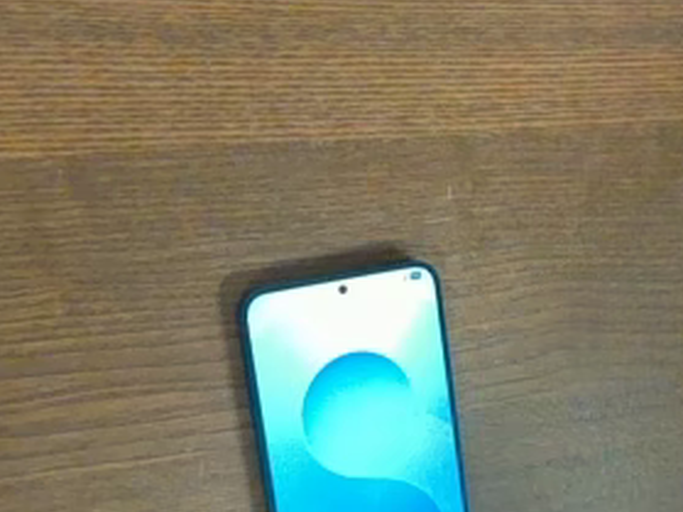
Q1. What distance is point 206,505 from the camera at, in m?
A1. 0.273 m

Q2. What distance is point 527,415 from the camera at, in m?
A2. 0.323 m

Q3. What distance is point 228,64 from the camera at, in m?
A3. 0.278 m

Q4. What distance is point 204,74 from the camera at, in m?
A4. 0.274 m

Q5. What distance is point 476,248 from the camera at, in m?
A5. 0.314 m

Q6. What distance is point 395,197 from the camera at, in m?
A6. 0.301 m

